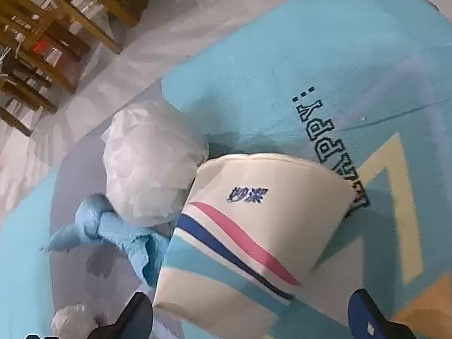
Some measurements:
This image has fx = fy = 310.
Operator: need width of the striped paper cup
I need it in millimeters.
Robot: 69
